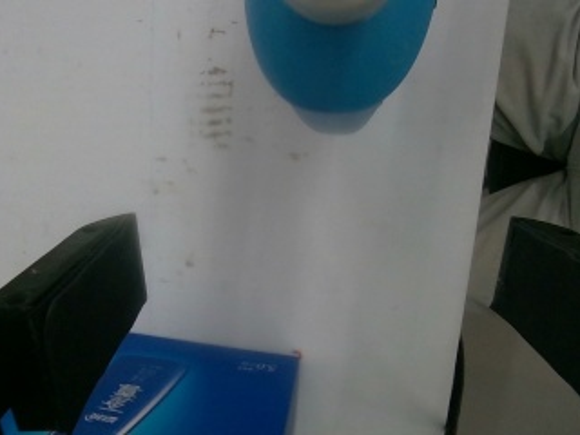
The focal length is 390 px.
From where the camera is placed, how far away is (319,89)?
0.109 metres

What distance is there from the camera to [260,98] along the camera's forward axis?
0.350m

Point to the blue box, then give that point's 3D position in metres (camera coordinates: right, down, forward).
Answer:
[194,392], at (-0.075, 0.138, 0.307)

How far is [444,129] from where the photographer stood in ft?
1.106

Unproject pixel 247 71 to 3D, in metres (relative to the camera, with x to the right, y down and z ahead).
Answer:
(-0.038, -0.130, 0.348)

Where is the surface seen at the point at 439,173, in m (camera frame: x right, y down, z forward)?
(0.129, -0.038, 0.343)

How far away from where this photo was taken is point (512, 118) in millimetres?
468

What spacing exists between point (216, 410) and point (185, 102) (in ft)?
0.858

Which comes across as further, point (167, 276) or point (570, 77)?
point (570, 77)

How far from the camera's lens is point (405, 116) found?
0.339 meters

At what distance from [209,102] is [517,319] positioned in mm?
320

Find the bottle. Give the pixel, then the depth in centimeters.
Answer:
[339, 55], 10.0 centimeters

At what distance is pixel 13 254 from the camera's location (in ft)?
1.314

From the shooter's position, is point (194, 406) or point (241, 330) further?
point (241, 330)

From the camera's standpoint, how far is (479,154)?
1.106 ft

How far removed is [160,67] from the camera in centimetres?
35.6

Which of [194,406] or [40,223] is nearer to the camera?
[194,406]

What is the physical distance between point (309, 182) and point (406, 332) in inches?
6.51

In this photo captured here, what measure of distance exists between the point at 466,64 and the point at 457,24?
3.3 centimetres
